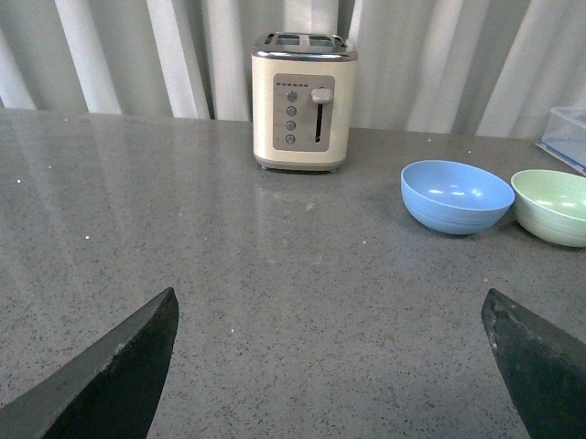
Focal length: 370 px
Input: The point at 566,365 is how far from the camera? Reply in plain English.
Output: From where the picture was taken, the point at 566,365 is about 7.4cm away.
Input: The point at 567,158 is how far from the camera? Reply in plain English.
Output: From where the picture was taken, the point at 567,158 is about 66.3cm away.
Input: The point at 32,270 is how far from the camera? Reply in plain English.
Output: From where the picture was taken, the point at 32,270 is about 37.1cm away.
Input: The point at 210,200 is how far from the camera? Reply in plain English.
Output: From where the picture was taken, the point at 210,200 is about 50.4cm away.
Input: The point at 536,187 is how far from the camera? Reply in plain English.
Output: From where the picture was taken, the point at 536,187 is about 49.7cm away.
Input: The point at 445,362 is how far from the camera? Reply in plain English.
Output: From where the picture was taken, the point at 445,362 is about 29.5cm away.
